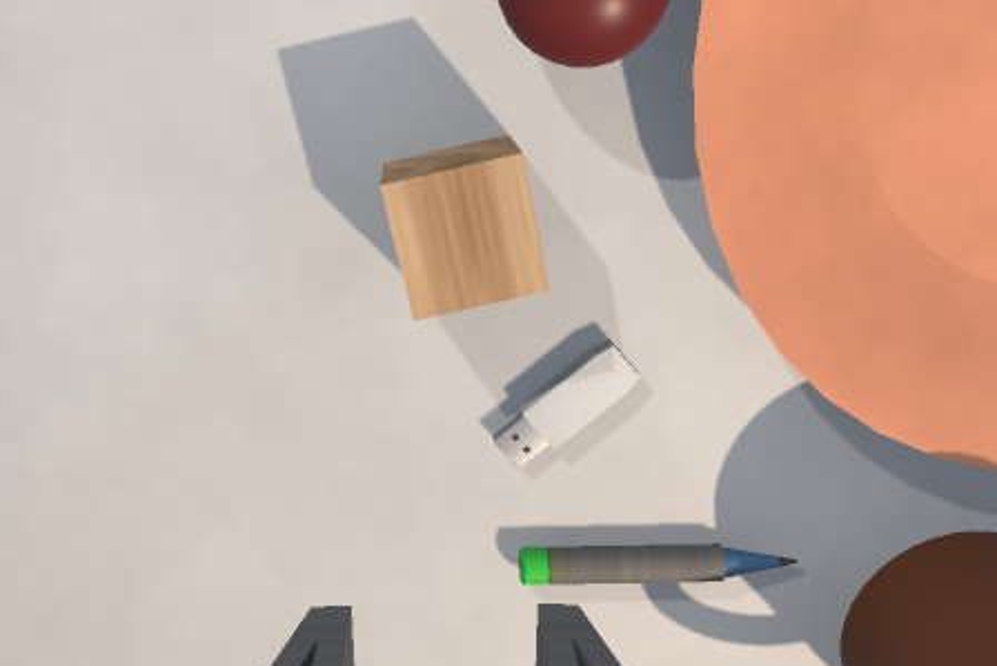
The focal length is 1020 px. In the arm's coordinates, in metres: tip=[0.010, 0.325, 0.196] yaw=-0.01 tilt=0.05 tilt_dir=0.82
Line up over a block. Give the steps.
Block: pixel (464, 226)
Spot straight below the gripper: (422, 277)
Error right in the picture ≈ 0.010 m
Error up in the picture ≈ 0.013 m
Picture right, in the arm's axes = (cos(yaw), sin(yaw)) = (cos(-0.01), sin(-0.01)) = (1.000, -0.010)
Picture up, in the arm's axes = (-sin(yaw), cos(yaw)) = (0.010, 1.000)
Move = error right × picture right + error up × picture up = 0.010 × (1.000, -0.010) + 0.013 × (0.010, 1.000) = (0.010, 0.013) m
Target = tip + move = (0.010, 0.325) + (0.010, 0.013) = (0.020, 0.338) m
Distance to move = √(0.010² + 0.013²) = 0.016 m
Lined up to begin with (within 0.02 m)? 0.016 < 0.02, so yes
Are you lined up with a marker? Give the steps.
Marker: pixel (639, 564)
Spot straight below the gripper: (422, 277)
Error right in the picture ≈ 0.066 m
Error up in the picture ≈ -0.097 m
Picture right, in the arm's axes = (cos(yaw), sin(yaw)) = (cos(-0.01), sin(-0.01)) = (1.000, -0.010)
Picture up, in the arm's axes = (-sin(yaw), cos(yaw)) = (0.010, 1.000)
Move = error right × picture right + error up × picture up = 0.066 × (1.000, -0.010) + (-0.097) × (0.010, 1.000) = (0.065, -0.098) m
Target = tip + move = (0.010, 0.325) + (0.065, -0.098) = (0.075, 0.227) m
Distance to move = √(0.065² + (-0.098)²) = 0.118 m
Lined up (within 0.02 m)? 0.118 ≥ 0.02, so no
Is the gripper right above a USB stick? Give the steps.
USB stick: pixel (568, 402)
Spot straight below the gripper: (422, 277)
Error right in the picture ≈ 0.042 m
Error up in the picture ≈ -0.045 m
Picture right, in the arm's axes = (cos(yaw), sin(yaw)) = (cos(-0.01), sin(-0.01)) = (1.000, -0.010)
Picture up, in the arm's axes = (-sin(yaw), cos(yaw)) = (0.010, 1.000)
Move = error right × picture right + error up × picture up = 0.042 × (1.000, -0.010) + (-0.045) × (0.010, 1.000) = (0.042, -0.045) m
Target = tip + move = (0.010, 0.325) + (0.042, -0.045) = (0.052, 0.280) m
Distance to move = √(0.042² + (-0.045)²) = 0.062 m
Lined up (within 0.02 m)? 0.062 ≥ 0.02, so no
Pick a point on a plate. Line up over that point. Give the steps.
Plate: pixel (946, 194)
Spot straight below the gripper: (422, 277)
Error right in the picture ≈ 0.146 m
Error up in the picture ≈ 0.013 m
Picture right, in the arm's axes = (cos(yaw), sin(yaw)) = (cos(-0.01), sin(-0.01)) = (1.000, -0.010)
Picture up, in the arm's axes = (-sin(yaw), cos(yaw)) = (0.010, 1.000)
Move = error right × picture right + error up × picture up = 0.146 × (1.000, -0.010) + 0.013 × (0.010, 1.000) = (0.146, 0.012) m
Target = tip + move = (0.010, 0.325) + (0.146, 0.012) = (0.156, 0.337) m
Distance to move = √(0.146² + 0.012²) = 0.146 m
Lined up to begin with (within 0.02 m)? 0.146 ≥ 0.02, so no
